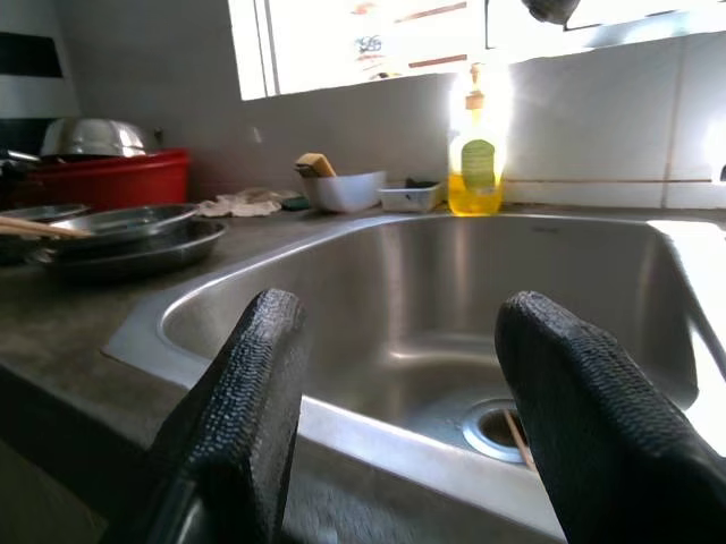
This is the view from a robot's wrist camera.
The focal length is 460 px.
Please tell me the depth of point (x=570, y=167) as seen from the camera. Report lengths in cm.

About 58.0 centimeters.

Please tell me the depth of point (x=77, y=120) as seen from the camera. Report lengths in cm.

About 82.0 centimeters.

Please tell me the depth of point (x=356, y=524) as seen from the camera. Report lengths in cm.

About 13.8 centimeters.

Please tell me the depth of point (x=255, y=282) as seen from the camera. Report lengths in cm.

About 43.8 centimeters.

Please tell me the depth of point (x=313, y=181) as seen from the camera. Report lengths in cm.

About 67.0 centimeters.

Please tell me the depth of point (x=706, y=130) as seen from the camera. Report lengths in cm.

About 49.5 centimeters.

